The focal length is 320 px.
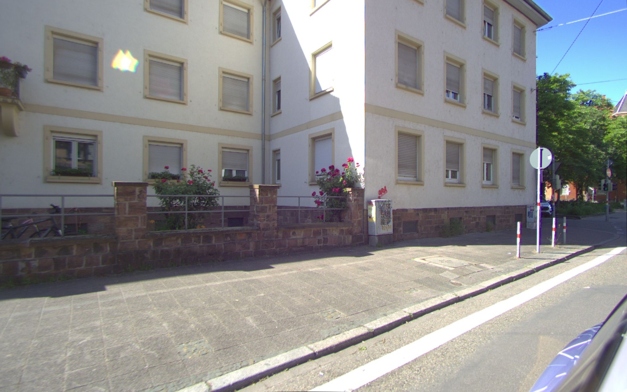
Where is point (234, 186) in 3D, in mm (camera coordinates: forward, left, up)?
(13529, 3111, 244)

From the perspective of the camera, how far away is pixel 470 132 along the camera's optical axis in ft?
42.7

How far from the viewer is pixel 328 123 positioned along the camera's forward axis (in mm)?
10982

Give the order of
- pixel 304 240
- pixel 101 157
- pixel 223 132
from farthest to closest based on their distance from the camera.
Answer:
pixel 223 132
pixel 101 157
pixel 304 240

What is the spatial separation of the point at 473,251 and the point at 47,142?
42.6 ft

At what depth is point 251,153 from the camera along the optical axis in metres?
13.9

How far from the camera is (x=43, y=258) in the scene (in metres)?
5.26

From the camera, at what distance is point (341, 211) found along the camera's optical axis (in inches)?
391

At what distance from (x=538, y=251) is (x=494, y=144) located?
6061 mm

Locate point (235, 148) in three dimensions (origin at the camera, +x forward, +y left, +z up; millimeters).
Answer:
(13656, 3120, 1787)

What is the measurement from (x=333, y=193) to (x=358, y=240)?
1.47 metres

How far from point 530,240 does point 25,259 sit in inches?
527

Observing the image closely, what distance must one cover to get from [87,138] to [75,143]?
1.24ft

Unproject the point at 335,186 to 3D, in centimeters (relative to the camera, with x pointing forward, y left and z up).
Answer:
(953, -77, 16)

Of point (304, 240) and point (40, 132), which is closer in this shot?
point (304, 240)

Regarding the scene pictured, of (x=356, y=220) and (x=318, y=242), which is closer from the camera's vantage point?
(x=318, y=242)

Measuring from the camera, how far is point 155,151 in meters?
11.9

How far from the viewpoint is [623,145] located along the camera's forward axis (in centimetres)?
4324

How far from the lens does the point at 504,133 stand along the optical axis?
14374 millimetres

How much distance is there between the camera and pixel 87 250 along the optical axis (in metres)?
5.64

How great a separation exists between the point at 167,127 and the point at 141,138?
100 cm

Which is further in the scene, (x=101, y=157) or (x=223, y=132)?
(x=223, y=132)

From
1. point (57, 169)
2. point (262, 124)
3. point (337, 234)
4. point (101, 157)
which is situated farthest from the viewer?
point (262, 124)
